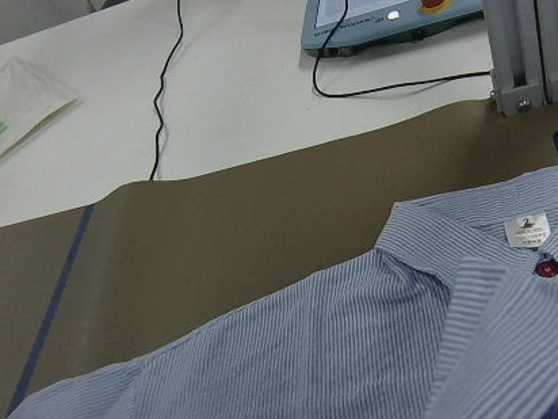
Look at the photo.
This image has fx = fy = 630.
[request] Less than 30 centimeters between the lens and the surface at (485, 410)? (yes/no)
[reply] yes
